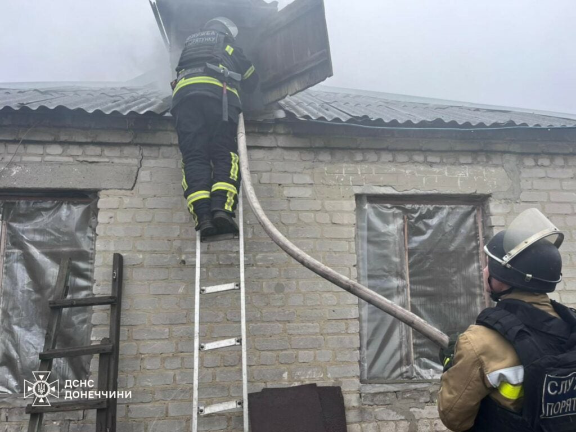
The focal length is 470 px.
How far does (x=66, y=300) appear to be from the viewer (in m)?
3.21

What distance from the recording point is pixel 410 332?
160 inches

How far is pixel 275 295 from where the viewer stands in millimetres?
3771

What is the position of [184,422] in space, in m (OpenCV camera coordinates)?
(-0.76, 1.52, 3.48)

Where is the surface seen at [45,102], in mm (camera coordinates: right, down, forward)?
(-2061, -969, 4020)

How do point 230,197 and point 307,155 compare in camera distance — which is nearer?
point 230,197

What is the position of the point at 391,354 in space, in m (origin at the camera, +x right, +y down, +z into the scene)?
(0.88, 1.17, 3.99)

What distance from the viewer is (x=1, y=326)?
3.68 metres

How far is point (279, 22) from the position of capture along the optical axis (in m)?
4.16

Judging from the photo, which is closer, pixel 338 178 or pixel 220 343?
pixel 220 343

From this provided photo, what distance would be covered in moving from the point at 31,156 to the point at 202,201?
170 cm

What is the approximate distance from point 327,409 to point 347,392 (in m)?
0.23

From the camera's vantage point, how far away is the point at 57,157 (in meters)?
3.85

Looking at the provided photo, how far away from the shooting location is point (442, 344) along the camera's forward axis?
213 centimetres

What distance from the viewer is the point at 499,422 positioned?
179 cm

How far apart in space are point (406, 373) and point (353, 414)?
0.61m

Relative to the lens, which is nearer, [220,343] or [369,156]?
[220,343]

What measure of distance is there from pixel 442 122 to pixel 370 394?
2.33m

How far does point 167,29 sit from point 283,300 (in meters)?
3.01

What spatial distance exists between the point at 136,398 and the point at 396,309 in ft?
7.32

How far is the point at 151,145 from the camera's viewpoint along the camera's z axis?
12.9ft
